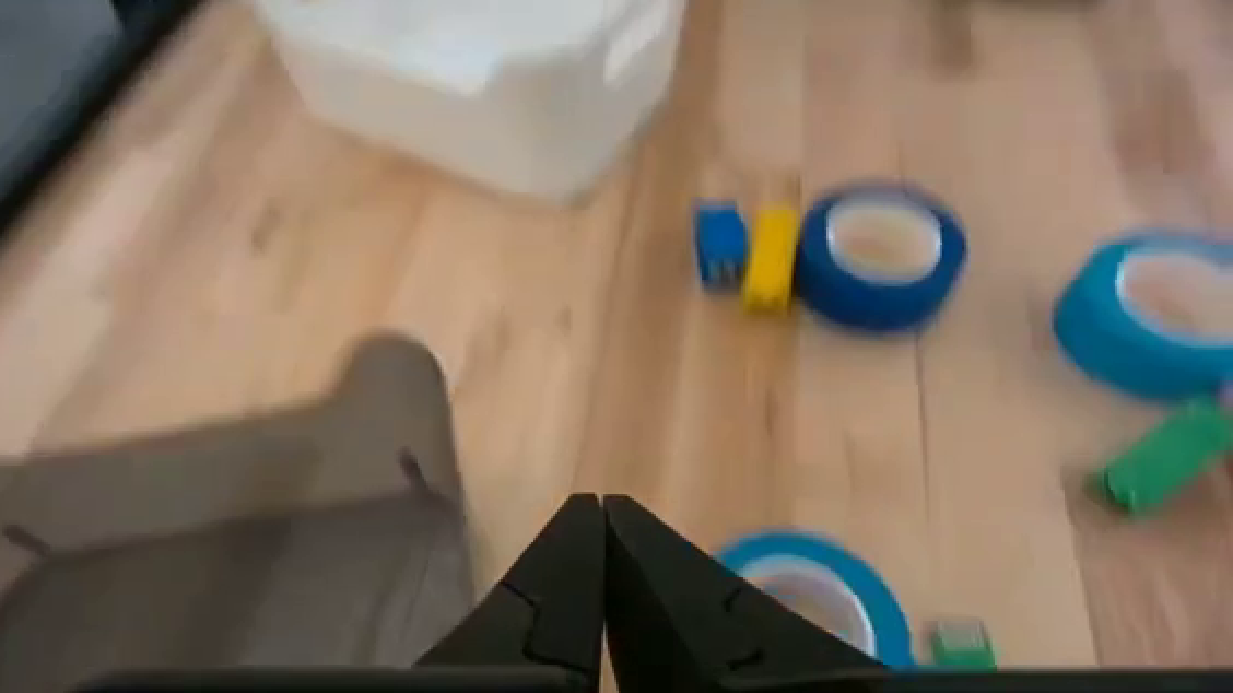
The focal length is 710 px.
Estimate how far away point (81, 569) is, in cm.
26.0
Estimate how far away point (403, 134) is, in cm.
34.5
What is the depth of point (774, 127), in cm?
35.3
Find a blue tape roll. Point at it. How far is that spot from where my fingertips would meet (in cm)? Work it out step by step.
Where the fingertips would meet: at (603, 524), depth ≈ 11.0 cm
Blue tape roll: at (871, 302), depth ≈ 26.4 cm
Forward = object depth - fingertip depth = 26.4 - 11.0 = 15.4 cm
Right of the fingertips ≈ 11.5 cm
Down from the fingertips ≈ -5.6 cm
Distance = sqrt(forward^2 + right^2 + down^2) = sqrt(15.4^2 + 11.5^2 + (-5.6)^2) = 20.0 cm
